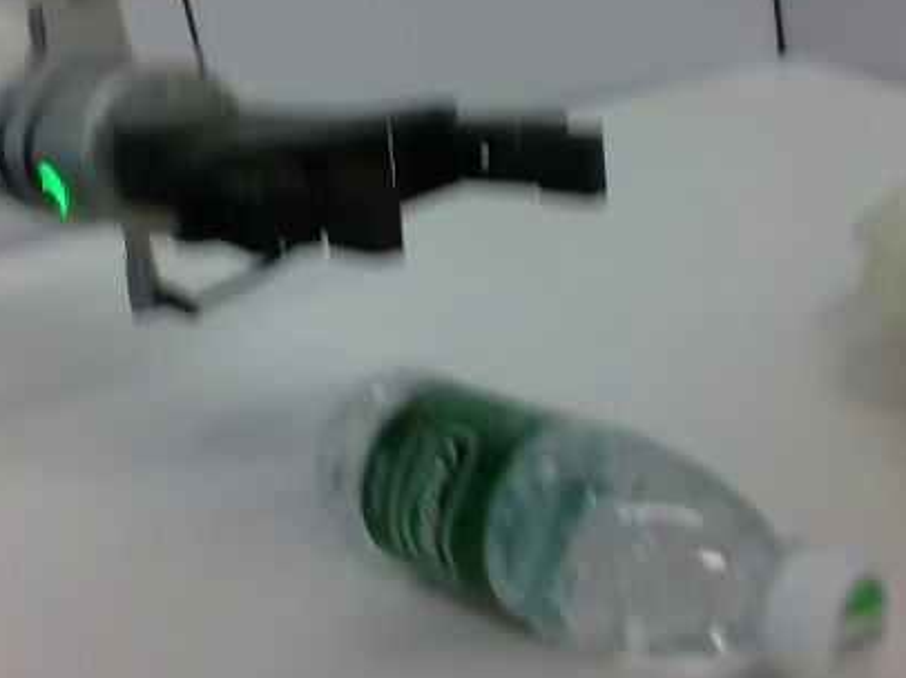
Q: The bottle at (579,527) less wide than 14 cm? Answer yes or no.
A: Yes.
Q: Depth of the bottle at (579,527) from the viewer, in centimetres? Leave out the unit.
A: 35.5
